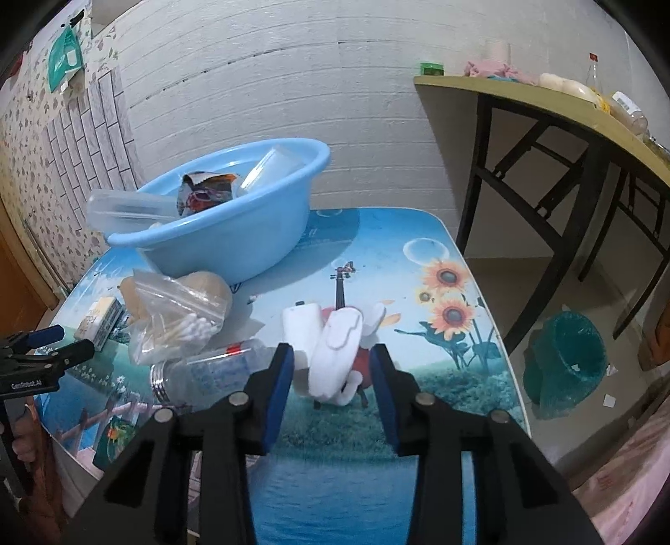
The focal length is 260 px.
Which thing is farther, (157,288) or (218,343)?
(218,343)

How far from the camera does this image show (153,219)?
18.6 centimetres

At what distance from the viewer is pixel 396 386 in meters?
0.09

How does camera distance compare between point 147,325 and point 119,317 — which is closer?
point 147,325

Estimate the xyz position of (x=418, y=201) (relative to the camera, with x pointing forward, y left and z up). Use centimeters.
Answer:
(77.8, -27.9, 26.4)

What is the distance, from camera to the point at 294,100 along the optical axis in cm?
56.4

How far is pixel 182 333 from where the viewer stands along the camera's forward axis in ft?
0.49

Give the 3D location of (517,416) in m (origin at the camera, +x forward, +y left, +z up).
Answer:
(0.118, -0.121, -0.087)

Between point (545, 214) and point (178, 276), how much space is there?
0.58 metres

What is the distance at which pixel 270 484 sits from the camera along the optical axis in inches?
4.27

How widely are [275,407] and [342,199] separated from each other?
76.6 cm

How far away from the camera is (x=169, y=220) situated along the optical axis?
18.6 centimetres

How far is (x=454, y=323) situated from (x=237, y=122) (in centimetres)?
73.8

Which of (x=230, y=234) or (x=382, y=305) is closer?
(x=230, y=234)

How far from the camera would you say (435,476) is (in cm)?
4.5

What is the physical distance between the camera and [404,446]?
6.4 centimetres

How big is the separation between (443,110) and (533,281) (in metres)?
0.82

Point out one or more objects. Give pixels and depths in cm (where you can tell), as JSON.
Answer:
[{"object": "snack wrapper", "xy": [205, 193], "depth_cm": 16.6}, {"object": "picture-printed table", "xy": [419, 336], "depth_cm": 17.8}, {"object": "dark card", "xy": [113, 436]}, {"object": "green bin", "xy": [565, 361]}, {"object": "clear bottle", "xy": [210, 369]}, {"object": "wooden side table", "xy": [545, 109]}]
